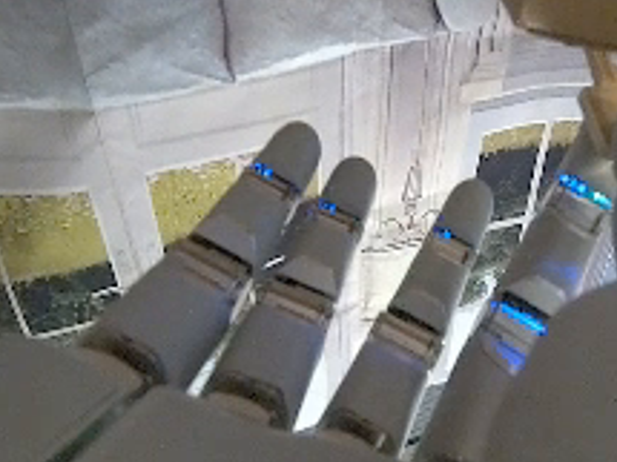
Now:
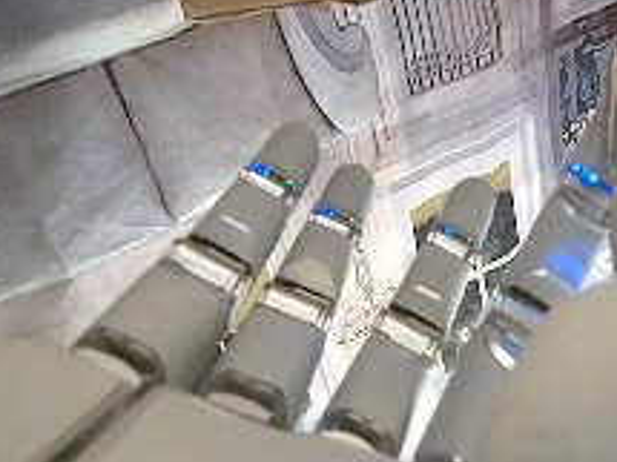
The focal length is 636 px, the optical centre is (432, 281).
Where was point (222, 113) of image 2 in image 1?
out of view
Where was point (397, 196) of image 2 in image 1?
[477, 117]
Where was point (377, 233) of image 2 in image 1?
[442, 151]
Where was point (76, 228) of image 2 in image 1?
[114, 53]
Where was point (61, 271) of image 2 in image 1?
[85, 99]
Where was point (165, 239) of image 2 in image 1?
[215, 95]
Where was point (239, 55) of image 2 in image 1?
out of view
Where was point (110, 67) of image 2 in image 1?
out of view
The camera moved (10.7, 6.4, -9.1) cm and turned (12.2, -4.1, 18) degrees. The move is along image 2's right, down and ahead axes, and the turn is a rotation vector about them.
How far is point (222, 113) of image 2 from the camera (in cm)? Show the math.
Same point in image 1: out of view, so can't triangulate
Depth: about 60.9 cm
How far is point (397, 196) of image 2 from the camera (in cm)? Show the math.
Same point in image 1: (477, 117)
Lens distortion: small, but non-square pixels can throw off triangulation
Depth: about 76.6 cm
